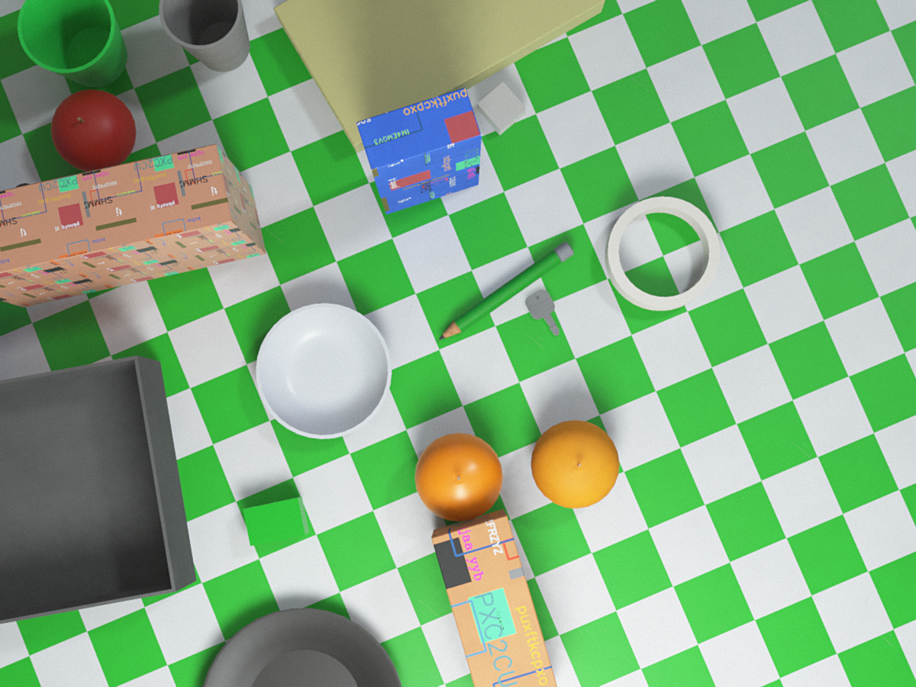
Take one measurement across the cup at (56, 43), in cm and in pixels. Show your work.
True span ≈ 8.2 cm
Endpoints: (20, 43), (124, 43)
Apparent span = 124 - 20 = 104 px
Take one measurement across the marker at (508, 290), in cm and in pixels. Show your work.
True span ≈ 13.6 cm
Endpoints: (439, 339), (570, 247)
Apparent span = √((570 - 439)² + (339 - 247)²) = 160 px
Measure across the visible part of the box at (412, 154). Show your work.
True span ≈ 8.3 cm
Endpoints: (371, 168), (480, 133)
Apparent span = √((480 - 371)² + (168 - 133)²) = 114 px
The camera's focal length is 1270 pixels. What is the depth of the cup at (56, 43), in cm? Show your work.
Distance from the camera = focal length × true span / apparent span = 1270 × 8.2 / 104 = 100.1 cm
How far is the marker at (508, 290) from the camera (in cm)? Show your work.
Distance from the camera = focal length × true span / apparent span = 1270 × 13.6 / 160 = 108.0 cm
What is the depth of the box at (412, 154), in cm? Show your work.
Distance from the camera = focal length × true span / apparent span = 1270 × 8.3 / 114 = 92.5 cm
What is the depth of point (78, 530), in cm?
106.7
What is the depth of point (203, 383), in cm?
107.9
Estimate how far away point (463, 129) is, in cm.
91.4
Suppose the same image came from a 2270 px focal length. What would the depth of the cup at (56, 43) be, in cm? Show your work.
Distance from the camera = focal length × true span / apparent span = 2270 × 8.2 / 104 = 179.0 cm
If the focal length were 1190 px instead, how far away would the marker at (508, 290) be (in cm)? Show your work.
Distance from the camera = focal length × true span / apparent span = 1190 × 13.6 / 160 = 101.2 cm
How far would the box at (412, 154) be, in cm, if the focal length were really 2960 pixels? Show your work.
Distance from the camera = focal length × true span / apparent span = 2960 × 8.3 / 114 = 215.5 cm
